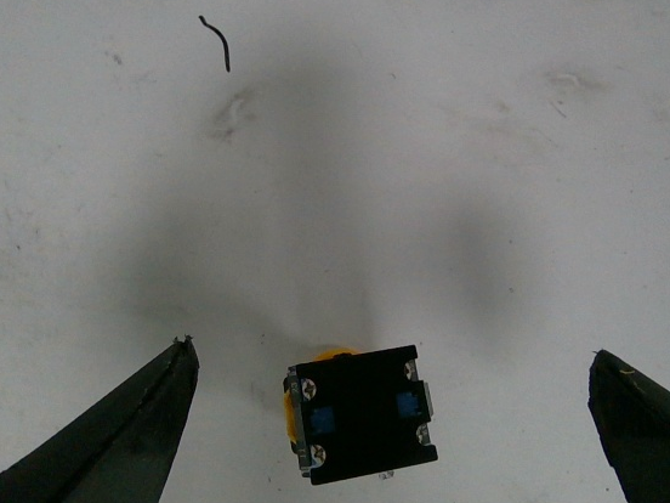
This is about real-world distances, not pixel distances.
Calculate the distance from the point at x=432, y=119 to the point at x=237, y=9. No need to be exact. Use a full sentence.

The point at x=432, y=119 and the point at x=237, y=9 sit about 11 centimetres from each other.

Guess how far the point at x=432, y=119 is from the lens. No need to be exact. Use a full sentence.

The point at x=432, y=119 appears at a camera distance of 23 centimetres.

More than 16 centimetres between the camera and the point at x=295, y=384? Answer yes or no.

no

